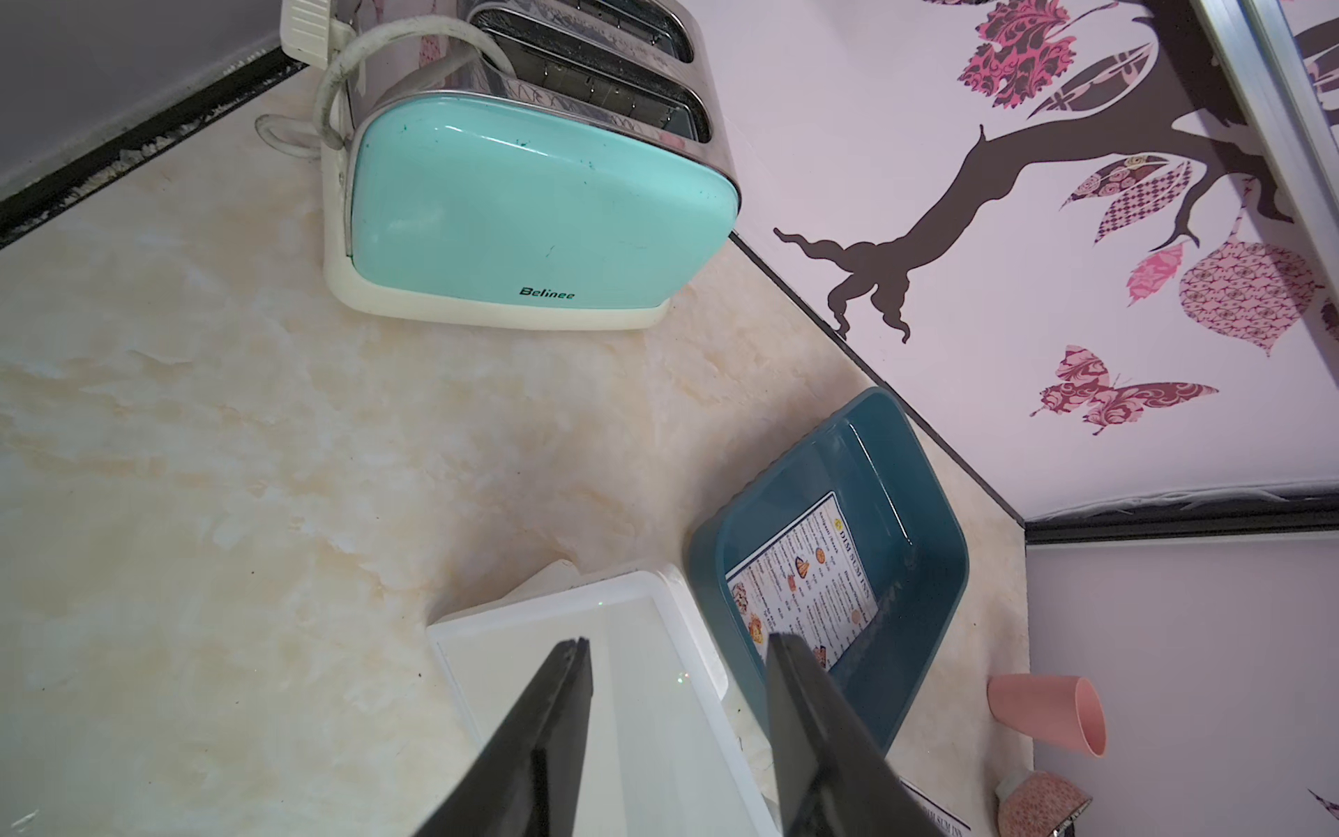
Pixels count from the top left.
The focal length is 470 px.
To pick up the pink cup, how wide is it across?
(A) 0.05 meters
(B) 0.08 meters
B

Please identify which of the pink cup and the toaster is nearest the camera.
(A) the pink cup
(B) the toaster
B

